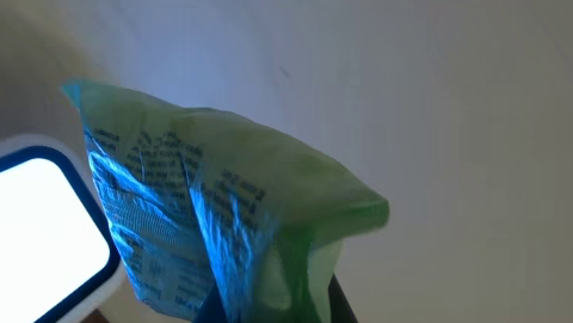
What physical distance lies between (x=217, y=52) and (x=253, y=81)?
2.4cm

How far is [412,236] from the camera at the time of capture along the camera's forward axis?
235 millimetres

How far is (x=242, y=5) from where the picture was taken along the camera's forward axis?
0.191 m

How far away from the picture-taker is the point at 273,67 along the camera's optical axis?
202mm

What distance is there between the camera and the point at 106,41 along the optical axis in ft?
0.661

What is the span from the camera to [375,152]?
0.709ft

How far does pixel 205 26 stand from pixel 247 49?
0.97 inches

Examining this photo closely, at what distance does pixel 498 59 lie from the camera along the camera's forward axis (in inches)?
7.59

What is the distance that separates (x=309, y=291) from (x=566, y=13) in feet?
0.640

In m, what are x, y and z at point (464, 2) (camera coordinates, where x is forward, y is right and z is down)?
(0.184, 0.085, -0.075)

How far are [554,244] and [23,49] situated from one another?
321 mm

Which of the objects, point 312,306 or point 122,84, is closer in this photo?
point 312,306

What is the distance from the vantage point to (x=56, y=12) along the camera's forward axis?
7.76 inches

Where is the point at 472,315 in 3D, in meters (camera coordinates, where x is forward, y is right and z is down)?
(0.254, 0.117, 0.097)

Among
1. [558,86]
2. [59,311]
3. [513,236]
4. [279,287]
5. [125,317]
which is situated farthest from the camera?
[125,317]

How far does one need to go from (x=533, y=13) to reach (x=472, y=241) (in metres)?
0.126

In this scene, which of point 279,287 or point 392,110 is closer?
point 279,287

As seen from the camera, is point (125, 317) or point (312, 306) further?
point (125, 317)

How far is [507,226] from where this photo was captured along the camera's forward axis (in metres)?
0.228

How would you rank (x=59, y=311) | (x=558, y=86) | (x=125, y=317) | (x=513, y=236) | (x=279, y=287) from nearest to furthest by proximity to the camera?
(x=279, y=287) → (x=59, y=311) → (x=558, y=86) → (x=513, y=236) → (x=125, y=317)

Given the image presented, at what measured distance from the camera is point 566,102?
199mm

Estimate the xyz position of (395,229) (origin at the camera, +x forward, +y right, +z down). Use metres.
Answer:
(0.234, 0.064, 0.040)

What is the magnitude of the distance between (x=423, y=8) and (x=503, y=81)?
0.182ft
